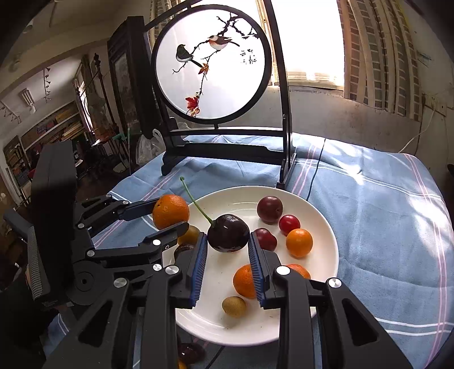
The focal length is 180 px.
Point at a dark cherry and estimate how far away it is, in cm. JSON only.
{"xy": [227, 237], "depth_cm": 11.6}
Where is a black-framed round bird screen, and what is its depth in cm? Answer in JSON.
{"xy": [211, 65], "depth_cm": 30.0}
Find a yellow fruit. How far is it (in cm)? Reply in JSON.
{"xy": [233, 306], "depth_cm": 16.2}
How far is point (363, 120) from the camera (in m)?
0.68
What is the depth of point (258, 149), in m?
0.38
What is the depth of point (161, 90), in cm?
37.4
